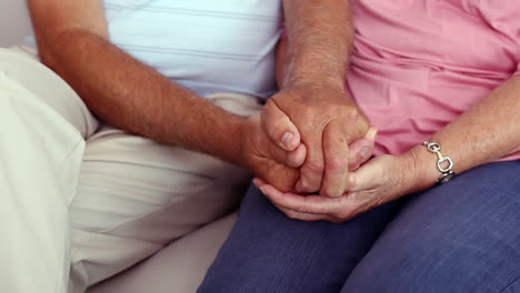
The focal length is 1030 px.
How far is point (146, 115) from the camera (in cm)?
141.8
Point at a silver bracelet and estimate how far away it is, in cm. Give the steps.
Position in the image: (441, 162)
Edges: (430, 141), (449, 180)
Apparent size = sqrt((449 - 430)**2 + (180 - 141)**2) = 43 px
Actual size ~ 5.3 cm
Distance = focal length * actual size / apparent size = 1030 * 5.3 / 43 = 127.0 cm
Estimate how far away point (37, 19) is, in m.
1.479
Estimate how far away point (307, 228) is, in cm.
129.3
